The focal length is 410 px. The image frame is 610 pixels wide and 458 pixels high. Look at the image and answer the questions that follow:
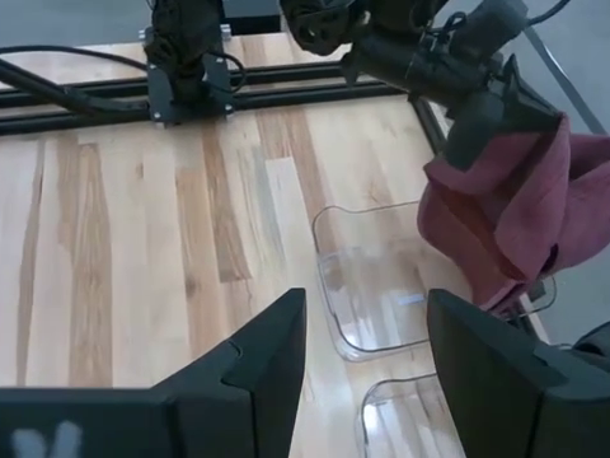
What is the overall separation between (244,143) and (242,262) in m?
0.20

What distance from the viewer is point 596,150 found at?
388 millimetres

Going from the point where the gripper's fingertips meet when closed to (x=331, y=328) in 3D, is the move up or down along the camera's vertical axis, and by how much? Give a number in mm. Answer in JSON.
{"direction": "down", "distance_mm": 105}

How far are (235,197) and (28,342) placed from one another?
0.982ft

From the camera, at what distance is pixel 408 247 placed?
0.57m

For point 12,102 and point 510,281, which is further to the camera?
point 12,102

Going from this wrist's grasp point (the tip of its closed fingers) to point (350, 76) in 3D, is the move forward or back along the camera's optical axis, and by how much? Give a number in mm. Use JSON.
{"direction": "forward", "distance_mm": 306}

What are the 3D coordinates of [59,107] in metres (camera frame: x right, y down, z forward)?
(-0.368, -0.182, 0.636)

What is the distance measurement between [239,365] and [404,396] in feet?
1.53

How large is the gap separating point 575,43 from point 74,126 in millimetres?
2634

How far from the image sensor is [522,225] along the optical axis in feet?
1.23

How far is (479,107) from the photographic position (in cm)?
32.6

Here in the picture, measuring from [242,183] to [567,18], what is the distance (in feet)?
8.80

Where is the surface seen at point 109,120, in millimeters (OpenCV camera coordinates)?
(-293, -164, 637)

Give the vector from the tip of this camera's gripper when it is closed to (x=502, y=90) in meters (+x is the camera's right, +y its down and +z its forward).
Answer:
(0.160, -0.143, 0.250)

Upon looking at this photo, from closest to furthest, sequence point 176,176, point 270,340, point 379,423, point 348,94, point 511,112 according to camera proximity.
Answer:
point 270,340
point 511,112
point 379,423
point 176,176
point 348,94

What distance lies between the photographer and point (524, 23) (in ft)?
1.08

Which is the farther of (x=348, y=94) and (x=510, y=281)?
(x=348, y=94)

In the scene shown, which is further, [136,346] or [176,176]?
[176,176]

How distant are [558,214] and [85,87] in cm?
67.2

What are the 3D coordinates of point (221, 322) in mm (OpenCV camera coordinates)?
(-101, 114, 508)

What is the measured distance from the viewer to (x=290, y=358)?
81 mm

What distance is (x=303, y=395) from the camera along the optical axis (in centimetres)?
47.2

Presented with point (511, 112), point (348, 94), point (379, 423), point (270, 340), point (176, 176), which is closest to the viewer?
point (270, 340)

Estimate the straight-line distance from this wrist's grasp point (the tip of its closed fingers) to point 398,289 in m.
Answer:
0.45

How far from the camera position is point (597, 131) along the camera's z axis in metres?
1.92

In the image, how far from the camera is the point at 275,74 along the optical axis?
0.69 meters
